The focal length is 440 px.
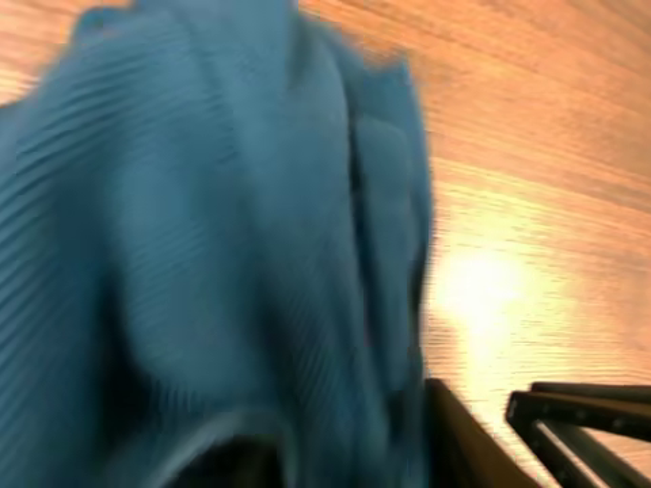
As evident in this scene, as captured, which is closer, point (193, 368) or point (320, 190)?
point (193, 368)

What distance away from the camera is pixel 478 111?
243 millimetres

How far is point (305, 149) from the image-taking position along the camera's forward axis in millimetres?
166

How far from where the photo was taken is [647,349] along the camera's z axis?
0.297 meters

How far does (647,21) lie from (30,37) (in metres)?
0.373

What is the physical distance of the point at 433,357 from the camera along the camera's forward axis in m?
0.233

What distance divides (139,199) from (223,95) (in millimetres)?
45

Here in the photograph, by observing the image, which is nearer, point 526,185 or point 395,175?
point 395,175

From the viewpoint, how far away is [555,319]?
0.264 meters

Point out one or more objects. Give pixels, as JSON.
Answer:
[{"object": "ribbed blue cloth", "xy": [174, 244]}]

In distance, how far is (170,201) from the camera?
15.1 centimetres

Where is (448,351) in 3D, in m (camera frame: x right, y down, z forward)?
(0.068, 0.059, 0.236)

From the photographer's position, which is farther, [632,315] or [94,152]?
[632,315]

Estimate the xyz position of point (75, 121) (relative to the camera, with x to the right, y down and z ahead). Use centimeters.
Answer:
(-7.5, -3.7, 13.9)

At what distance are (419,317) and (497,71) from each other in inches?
5.89

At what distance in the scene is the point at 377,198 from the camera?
0.205m

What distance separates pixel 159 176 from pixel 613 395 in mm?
194

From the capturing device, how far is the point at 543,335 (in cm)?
26.1
